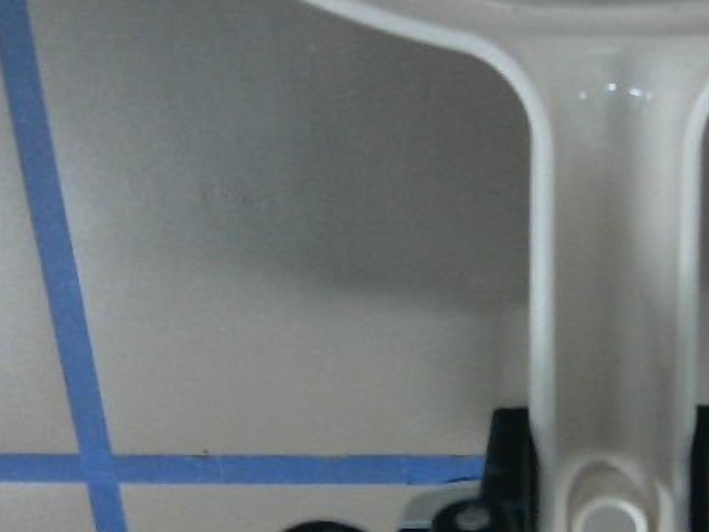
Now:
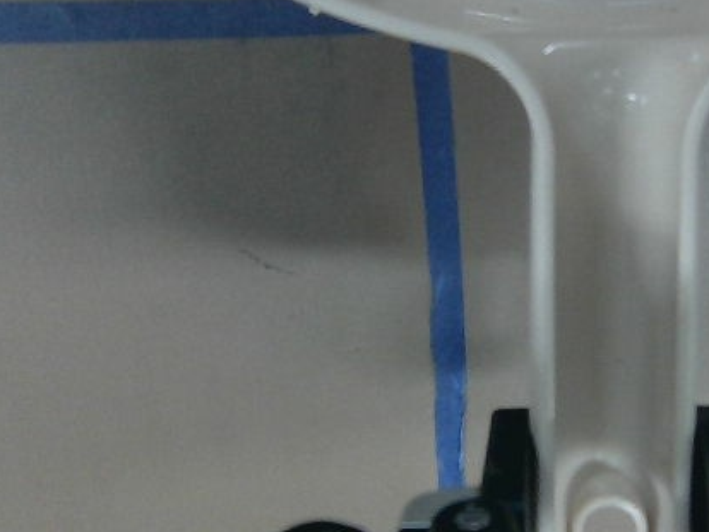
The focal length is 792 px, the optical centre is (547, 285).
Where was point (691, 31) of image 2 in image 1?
moved
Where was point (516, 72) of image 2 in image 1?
moved
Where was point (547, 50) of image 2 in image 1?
moved
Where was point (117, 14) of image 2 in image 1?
hidden
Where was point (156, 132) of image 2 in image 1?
out of view
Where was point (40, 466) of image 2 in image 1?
out of view
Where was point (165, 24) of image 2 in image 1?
hidden
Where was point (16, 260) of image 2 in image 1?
out of view
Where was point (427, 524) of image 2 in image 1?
on the gripper
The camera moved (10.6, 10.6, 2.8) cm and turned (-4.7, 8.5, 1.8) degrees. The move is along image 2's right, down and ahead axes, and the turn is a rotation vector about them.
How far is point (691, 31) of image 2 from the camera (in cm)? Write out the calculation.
Match in image 1: it moved, so can't triangulate
Estimated depth ≈ 15.7 cm
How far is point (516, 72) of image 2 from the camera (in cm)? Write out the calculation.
Match in image 1: it moved, so can't triangulate
Estimated depth ≈ 14.8 cm
